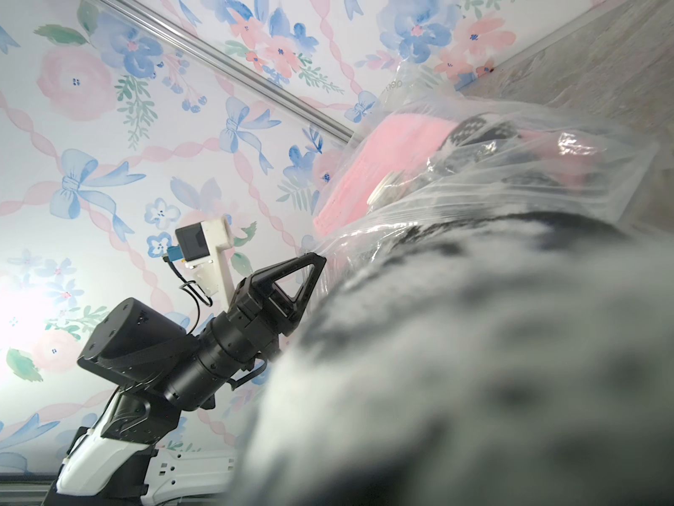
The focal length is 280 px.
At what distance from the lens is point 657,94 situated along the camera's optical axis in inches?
11.83

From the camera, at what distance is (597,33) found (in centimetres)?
37.4

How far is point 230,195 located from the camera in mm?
766

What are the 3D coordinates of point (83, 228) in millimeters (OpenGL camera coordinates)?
(-563, 50, -623)

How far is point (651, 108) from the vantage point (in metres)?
0.301

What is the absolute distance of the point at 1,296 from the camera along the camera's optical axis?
566 millimetres

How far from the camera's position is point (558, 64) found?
1.343ft

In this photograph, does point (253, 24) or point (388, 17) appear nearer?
point (388, 17)

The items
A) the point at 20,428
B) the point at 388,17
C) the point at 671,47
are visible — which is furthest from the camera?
the point at 20,428

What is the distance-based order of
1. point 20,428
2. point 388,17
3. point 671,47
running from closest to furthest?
point 671,47
point 388,17
point 20,428

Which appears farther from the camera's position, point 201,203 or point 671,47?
point 201,203

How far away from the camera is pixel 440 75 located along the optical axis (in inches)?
23.30

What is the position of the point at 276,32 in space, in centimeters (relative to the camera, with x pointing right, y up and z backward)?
(-13.3, 45.6, -62.7)

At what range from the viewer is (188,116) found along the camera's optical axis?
0.725m

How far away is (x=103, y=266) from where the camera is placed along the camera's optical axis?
0.640 meters

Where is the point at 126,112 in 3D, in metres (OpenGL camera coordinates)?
(-0.497, 0.309, -0.665)

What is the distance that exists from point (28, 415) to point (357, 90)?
1.012 m

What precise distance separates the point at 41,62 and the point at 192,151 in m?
0.320

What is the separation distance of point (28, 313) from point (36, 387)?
154 mm

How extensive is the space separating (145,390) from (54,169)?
59.4 cm

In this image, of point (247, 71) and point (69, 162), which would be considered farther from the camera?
point (247, 71)

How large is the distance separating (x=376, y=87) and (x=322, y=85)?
14.7cm

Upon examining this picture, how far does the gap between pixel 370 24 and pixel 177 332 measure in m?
0.589
